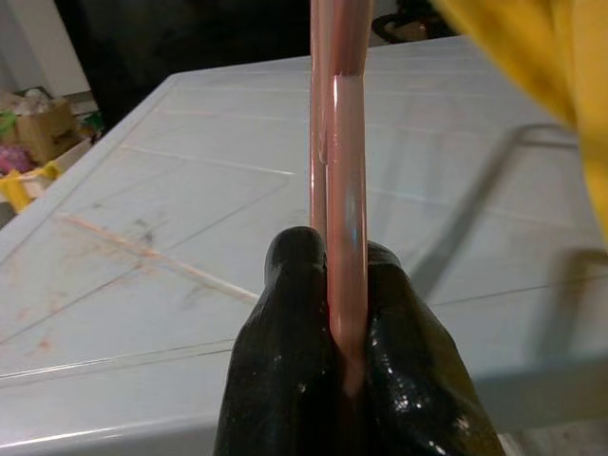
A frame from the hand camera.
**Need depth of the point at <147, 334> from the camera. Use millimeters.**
167 millimeters

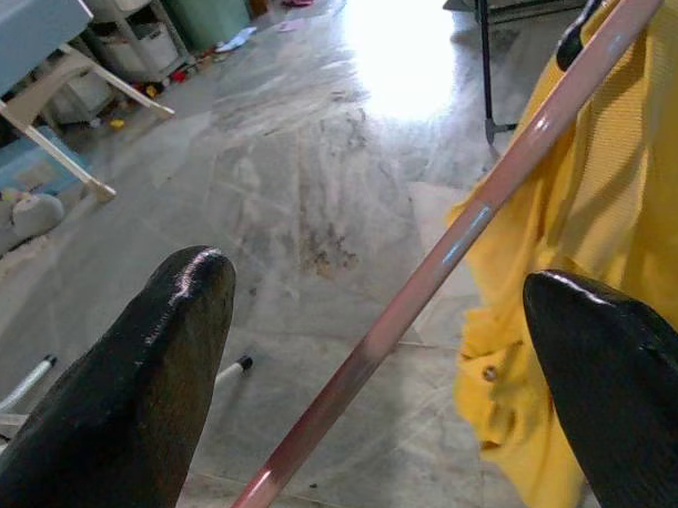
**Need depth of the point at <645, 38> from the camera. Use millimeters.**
149 millimeters

